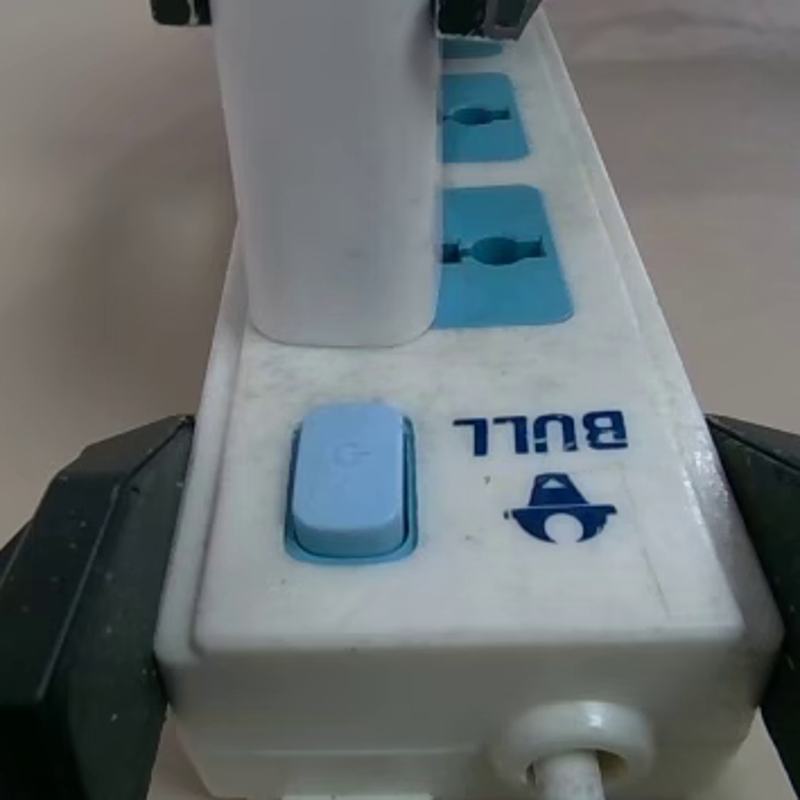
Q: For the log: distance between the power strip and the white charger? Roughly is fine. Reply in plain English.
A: In the real scene, the power strip and the white charger are separated by 0.04 metres, point to point.
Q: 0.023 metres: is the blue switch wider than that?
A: no
